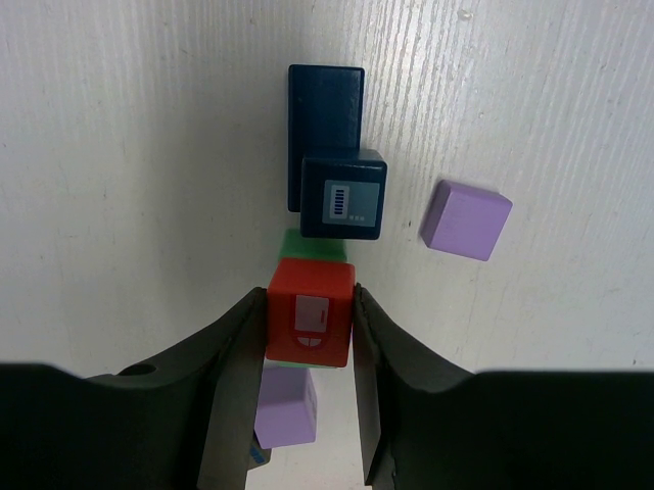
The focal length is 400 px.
Q1. camera to pixel [242, 22] distance pls
Report lengths in inches. Digits only.
A1. 6.3

Q2. Camera distance of pixel [410, 78]? Report lengths in inches. Digits only.
A2. 6.6

Q3. Along the viewing direction, how far away is pixel [128, 81]? Report lengths in inches. Digits only.
A3. 6.6

Q4. camera-to-pixel [462, 354] minus camera-to-pixel [77, 221]? Report lengths in inches. Digits only.
A4. 1.2

Q5. What distance separates pixel [474, 265] from the camera? Report lengths in inches. Digits only.
A5. 8.0

